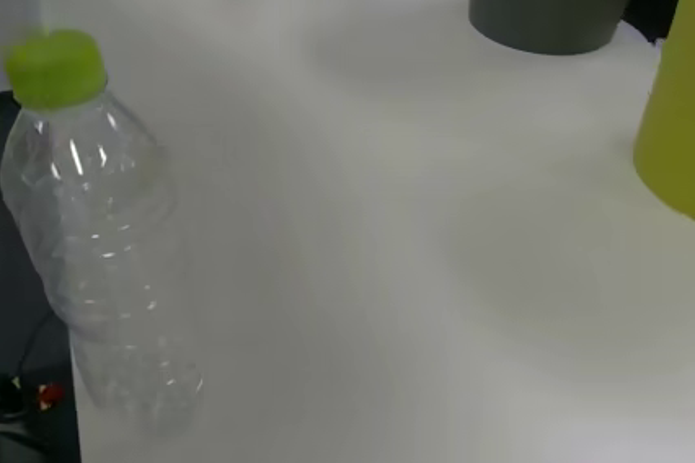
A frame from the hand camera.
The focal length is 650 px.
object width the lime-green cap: 3.0 cm
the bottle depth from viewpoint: 23.4 cm
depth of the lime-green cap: 21.0 cm
